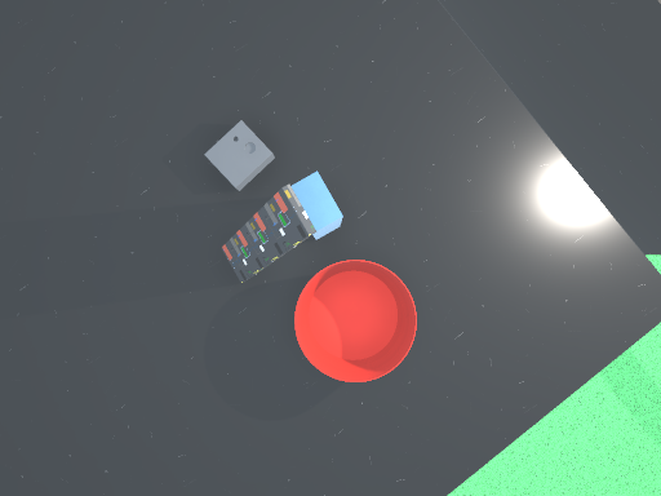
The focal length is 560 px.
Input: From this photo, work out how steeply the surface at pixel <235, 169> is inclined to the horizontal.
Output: Approx. 0°.
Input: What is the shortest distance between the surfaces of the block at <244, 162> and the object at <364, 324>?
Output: Approx. 6 inches.
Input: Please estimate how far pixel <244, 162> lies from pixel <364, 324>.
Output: Approx. 11 inches.
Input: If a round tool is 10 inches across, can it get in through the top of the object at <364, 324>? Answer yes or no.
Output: No.
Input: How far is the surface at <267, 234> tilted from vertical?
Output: Approx. 30°.
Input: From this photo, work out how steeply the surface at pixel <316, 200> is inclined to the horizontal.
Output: Approx. 0°.
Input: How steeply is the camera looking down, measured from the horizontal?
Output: Approx. 89°.
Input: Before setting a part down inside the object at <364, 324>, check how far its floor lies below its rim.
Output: Approx. 3 inches.
